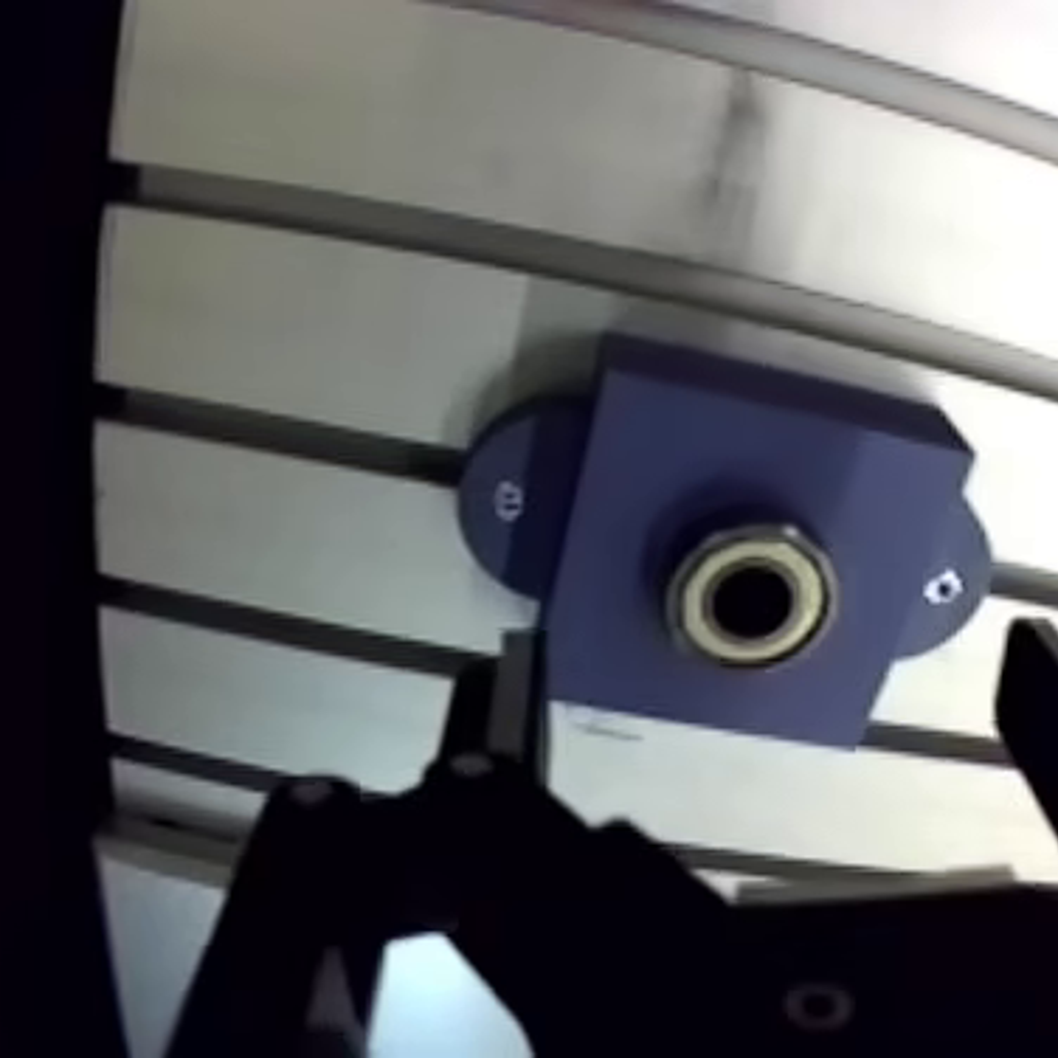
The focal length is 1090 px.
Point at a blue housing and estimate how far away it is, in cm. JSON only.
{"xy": [671, 465], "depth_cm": 20.2}
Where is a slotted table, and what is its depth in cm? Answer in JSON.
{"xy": [811, 173], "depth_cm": 19.9}
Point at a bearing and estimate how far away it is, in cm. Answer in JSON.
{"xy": [704, 597], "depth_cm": 20.7}
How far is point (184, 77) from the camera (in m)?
0.19
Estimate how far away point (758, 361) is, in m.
0.22
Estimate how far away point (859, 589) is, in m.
0.21
